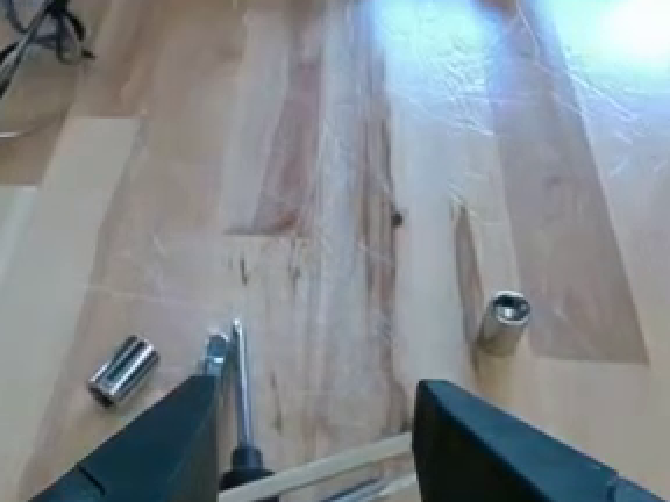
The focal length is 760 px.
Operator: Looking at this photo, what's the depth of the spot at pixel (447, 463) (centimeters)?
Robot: Estimated at 9.2cm.
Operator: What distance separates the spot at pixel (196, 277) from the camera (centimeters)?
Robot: Estimated at 31.9cm.
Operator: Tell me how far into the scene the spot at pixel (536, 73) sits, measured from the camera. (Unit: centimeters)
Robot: 42.6cm, roughly.
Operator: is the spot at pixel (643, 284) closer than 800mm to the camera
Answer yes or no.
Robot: yes
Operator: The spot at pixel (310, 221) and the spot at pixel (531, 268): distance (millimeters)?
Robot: My estimate is 96mm.
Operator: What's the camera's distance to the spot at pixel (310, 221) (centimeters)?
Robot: Roughly 34.3cm from the viewpoint.
